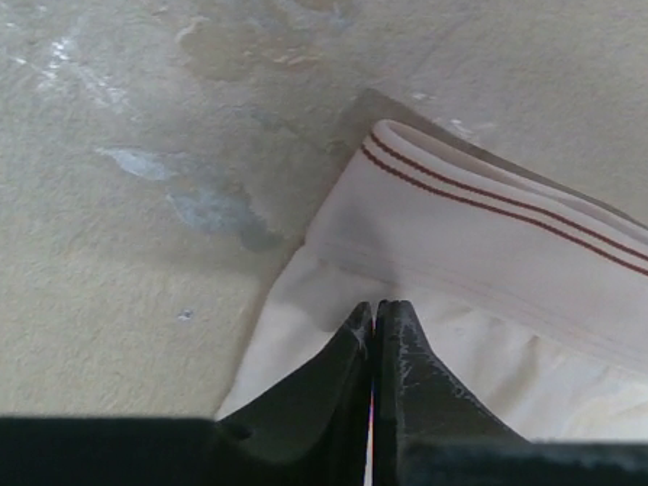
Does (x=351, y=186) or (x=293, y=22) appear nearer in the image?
(x=293, y=22)

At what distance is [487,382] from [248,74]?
0.360 ft

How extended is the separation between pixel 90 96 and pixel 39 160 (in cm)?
1.8

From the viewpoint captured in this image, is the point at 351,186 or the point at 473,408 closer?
the point at 473,408

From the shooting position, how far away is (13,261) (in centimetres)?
14.7

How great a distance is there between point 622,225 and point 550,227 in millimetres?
22

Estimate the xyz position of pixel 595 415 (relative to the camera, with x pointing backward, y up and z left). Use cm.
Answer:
(-19.1, -5.5, -8.7)

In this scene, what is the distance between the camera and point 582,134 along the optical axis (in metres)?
0.142

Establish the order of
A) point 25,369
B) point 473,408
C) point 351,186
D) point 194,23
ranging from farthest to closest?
point 25,369, point 351,186, point 194,23, point 473,408

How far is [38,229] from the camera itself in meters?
0.143

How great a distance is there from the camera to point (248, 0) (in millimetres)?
120

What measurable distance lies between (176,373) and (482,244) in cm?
8.5

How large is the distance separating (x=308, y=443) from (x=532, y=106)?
0.097m

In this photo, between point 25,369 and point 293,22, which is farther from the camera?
point 25,369

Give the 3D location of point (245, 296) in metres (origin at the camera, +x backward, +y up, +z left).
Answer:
(-0.159, -0.013, 0.018)

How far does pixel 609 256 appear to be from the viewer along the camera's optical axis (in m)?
0.160

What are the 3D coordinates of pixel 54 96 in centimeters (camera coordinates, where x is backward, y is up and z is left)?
(-12.7, 2.8, 5.1)

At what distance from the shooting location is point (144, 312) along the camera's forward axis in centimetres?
15.8

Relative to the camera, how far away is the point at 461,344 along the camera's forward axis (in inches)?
6.73

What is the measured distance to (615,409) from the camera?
190mm

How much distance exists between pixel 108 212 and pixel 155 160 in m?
0.017

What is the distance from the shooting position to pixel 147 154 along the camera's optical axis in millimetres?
136

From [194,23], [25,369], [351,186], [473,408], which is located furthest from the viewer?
[25,369]
